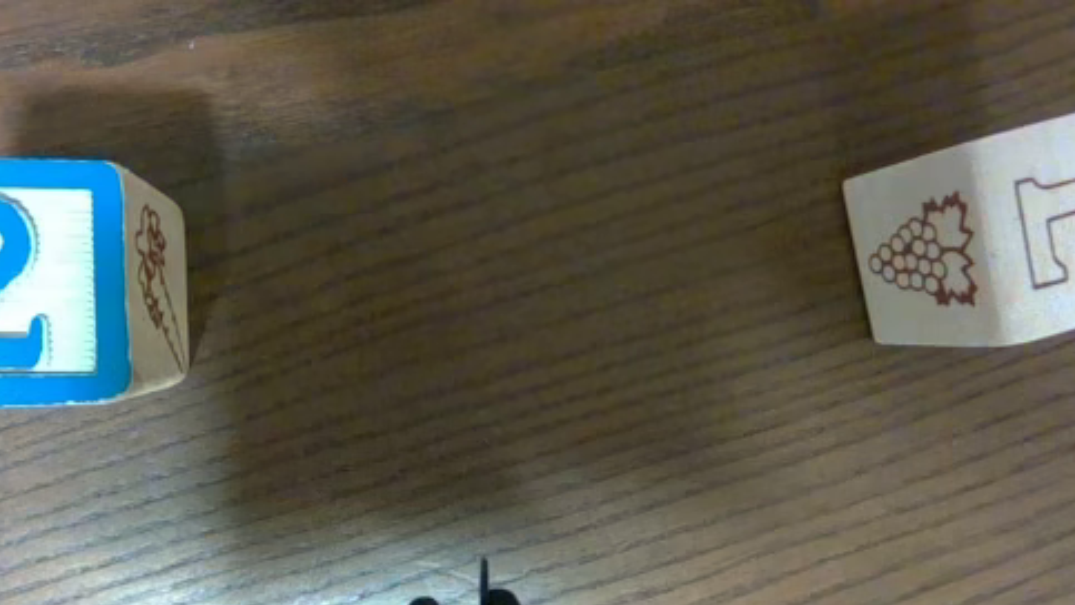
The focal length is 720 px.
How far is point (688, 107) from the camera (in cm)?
12.4
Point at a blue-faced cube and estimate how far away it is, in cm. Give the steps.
Location: (25, 245)
Endpoints: (25, 161), (30, 405)
Size in the image = √((30 - 25)² + (405 - 161)²) = 244 px
Real size ≈ 2.9 cm
Distance from the camera = focal length · real size / size in the image = 720 · 2.9 / 244 = 8.6 cm
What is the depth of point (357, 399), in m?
0.122
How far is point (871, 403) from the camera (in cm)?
13.2
